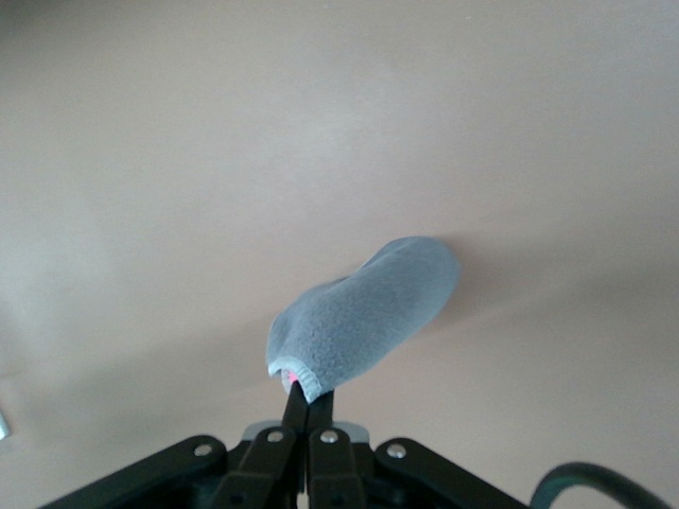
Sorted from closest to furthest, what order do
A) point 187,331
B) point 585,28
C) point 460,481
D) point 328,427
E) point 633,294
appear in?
point 460,481 → point 328,427 → point 585,28 → point 633,294 → point 187,331

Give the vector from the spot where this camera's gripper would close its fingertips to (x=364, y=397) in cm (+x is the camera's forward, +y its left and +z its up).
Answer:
(38.1, -4.0, -12.8)

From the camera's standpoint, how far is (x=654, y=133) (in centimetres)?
42.9

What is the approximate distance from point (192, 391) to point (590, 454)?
1.752 feet

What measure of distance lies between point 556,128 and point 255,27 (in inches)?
14.47

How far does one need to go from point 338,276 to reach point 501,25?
0.336m

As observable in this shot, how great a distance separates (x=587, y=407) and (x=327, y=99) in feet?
1.594

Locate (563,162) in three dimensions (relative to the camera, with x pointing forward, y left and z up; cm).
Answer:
(45.0, -24.5, 10.3)

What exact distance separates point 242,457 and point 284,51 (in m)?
0.481

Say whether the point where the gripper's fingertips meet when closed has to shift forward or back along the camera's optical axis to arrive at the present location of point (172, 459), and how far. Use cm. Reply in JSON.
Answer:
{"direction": "back", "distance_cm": 5.9}

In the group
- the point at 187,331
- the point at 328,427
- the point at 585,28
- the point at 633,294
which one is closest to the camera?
the point at 328,427

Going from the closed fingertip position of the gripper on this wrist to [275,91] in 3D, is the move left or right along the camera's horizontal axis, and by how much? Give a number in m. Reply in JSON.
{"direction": "left", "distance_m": 0.071}

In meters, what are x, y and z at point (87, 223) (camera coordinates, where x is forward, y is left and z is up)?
(0.580, 0.363, 0.047)

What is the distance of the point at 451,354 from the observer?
1.683ft

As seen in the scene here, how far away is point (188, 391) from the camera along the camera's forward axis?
596 millimetres

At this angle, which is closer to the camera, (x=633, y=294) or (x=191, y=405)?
(x=633, y=294)

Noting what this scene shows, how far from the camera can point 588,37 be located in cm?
42.6

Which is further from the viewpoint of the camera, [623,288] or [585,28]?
[623,288]

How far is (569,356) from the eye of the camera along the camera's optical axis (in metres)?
0.486

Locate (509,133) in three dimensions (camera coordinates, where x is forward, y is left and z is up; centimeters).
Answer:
(45.6, -18.7, 13.8)

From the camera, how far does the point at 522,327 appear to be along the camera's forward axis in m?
0.490

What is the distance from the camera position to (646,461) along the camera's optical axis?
1.607ft

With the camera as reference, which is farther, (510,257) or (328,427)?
(510,257)

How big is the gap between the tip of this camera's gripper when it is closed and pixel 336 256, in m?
0.360

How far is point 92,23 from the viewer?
1.728ft

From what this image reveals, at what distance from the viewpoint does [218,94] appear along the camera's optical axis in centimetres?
51.2

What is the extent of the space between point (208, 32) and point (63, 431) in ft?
2.117
